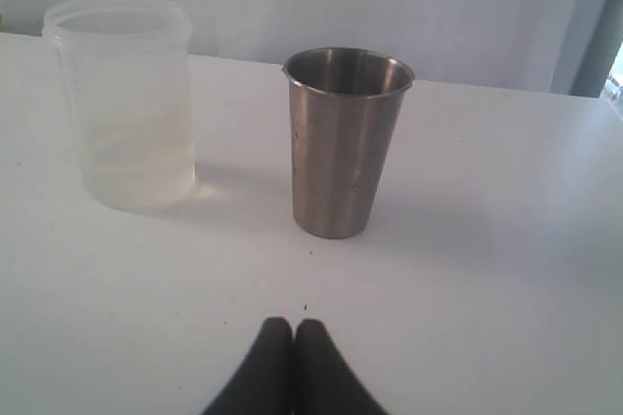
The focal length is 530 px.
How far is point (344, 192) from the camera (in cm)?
38.2
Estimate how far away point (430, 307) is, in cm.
35.9
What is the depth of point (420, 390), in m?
0.305
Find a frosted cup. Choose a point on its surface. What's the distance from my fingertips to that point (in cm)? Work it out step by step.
Where the fingertips would meet: pixel (295, 380), depth ≈ 12.0 cm
Frosted cup: pixel (121, 44), depth ≈ 35.5 cm
Forward = object depth - fingertip depth = 35.5 - 12.0 = 23.5 cm
Right of the fingertips ≈ -11.1 cm
Down from the fingertips ≈ -15.6 cm
Total distance = √(forward² + right² + down²) = √(23.5² + (-11.1)² + (-15.6)²) = 30.3 cm
